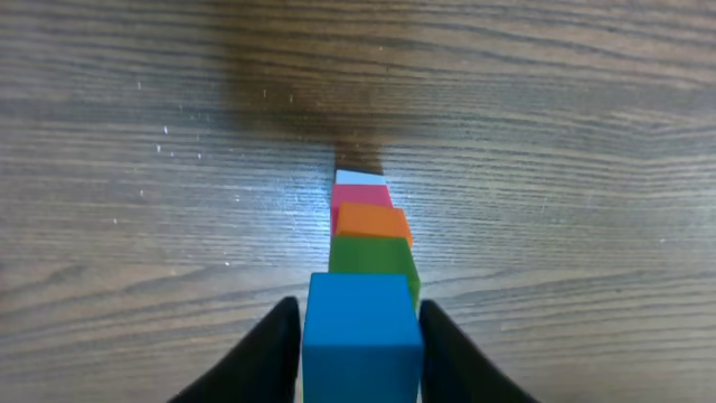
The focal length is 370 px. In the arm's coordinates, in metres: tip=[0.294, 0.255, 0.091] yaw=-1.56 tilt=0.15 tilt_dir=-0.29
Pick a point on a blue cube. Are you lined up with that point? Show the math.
Blue cube: pixel (360, 349)
Spot straight below the gripper: (357, 317)
Gap right in the image ≈ 0.000 m
Gap up in the image ≈ 0.010 m (measured in the arm's xy plane; from this camera angle, the point appears below the landing spot)
Image right, in the arm's axes = (cos(yaw), sin(yaw)) = (cos(-1.56), sin(-1.56)) = (0.011, -1.000)
Image up, in the arm's axes = (-sin(yaw), cos(yaw)) = (1.000, 0.011)
Move = gap right × image right + gap up × image up = 0.000 × (0.011, -1.000) + 0.010 × (1.000, 0.011) = (0.010, 0.000) m
New position = tip + move = (0.294, 0.255) + (0.010, 0.000) = (0.304, 0.255) m
Distance to move = √(0.010² + 0.000²) = 0.010 m
Lined up (within 0.02 m)? 0.010 < 0.02, so yes
